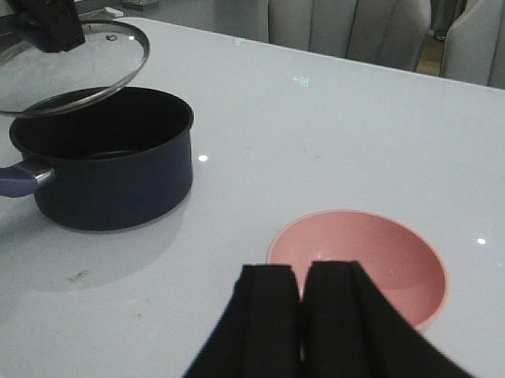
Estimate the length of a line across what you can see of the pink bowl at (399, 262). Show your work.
Real size: about 13.1 cm
Edges: (278, 235), (447, 287)
Size in pixels = sqrt((447 - 278)^2 + (287 - 235)^2) = 177 px
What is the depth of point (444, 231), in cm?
48.1
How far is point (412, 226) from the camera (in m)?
0.486
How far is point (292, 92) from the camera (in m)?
0.779
